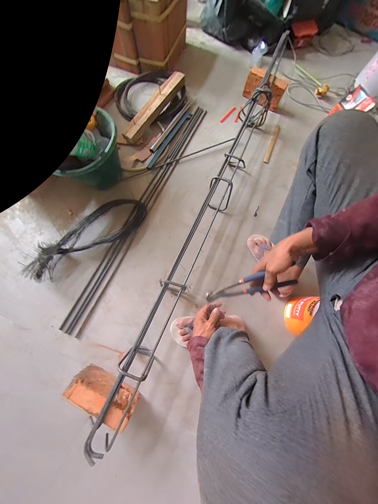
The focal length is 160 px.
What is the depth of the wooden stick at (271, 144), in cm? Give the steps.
Edges: (278, 125), (264, 163)
Actual size ≈ 19.7 cm
Size in pixels = √((278 - 264)² + (163 - 125)²) = 40 px
Distance = focal length × actual size / size in pixels = 160 × 19.7 / 40 = 78.8 cm
